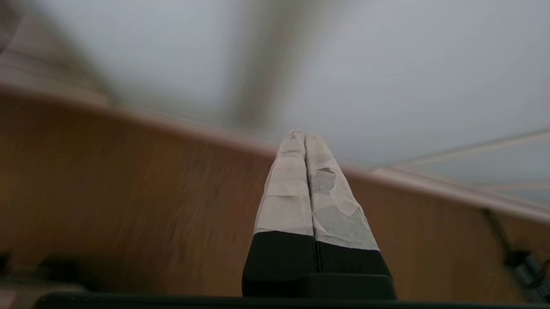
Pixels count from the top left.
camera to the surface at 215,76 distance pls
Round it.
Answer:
52 cm
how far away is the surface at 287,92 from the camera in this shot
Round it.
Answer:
53 cm
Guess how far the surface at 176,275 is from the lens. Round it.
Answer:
81 cm
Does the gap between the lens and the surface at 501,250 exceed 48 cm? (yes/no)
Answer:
yes
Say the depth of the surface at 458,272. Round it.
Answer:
106 cm
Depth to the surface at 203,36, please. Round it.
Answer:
42 cm
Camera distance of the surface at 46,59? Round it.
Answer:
76 cm
